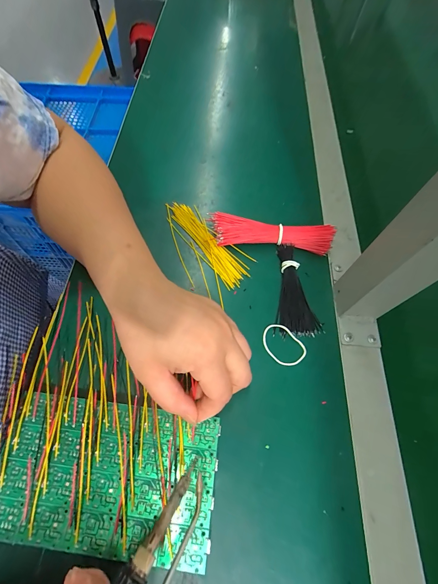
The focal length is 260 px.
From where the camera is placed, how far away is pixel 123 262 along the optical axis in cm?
20.2

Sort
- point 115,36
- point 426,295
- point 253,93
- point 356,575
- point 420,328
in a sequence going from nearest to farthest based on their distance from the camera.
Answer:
point 356,575 < point 426,295 < point 420,328 < point 253,93 < point 115,36

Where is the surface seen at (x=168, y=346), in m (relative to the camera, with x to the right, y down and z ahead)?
(-0.034, 0.038, 0.171)

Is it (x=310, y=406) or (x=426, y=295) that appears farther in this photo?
(x=426, y=295)

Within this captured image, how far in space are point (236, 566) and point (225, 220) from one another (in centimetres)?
32.0

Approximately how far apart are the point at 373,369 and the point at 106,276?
10.20 inches

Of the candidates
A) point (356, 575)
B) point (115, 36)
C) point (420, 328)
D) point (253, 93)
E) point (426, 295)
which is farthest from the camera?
point (115, 36)

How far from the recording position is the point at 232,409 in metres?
0.230

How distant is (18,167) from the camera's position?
0.229 metres

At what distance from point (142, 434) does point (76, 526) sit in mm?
74

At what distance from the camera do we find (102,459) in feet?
0.647

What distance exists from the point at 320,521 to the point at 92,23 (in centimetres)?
267.2

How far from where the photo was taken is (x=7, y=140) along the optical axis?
0.697 feet

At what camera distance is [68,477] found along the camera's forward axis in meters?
0.190

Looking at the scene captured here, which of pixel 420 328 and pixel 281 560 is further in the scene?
pixel 420 328

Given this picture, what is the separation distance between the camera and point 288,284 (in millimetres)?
293

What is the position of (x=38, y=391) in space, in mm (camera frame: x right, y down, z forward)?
(-161, 89, 218)

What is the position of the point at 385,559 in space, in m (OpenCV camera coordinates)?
(0.124, 0.200, 0.186)

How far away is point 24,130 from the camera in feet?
0.732

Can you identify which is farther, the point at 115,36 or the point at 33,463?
the point at 115,36

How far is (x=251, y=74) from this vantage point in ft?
3.161

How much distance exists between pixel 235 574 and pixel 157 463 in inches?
3.82

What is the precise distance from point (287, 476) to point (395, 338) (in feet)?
1.912
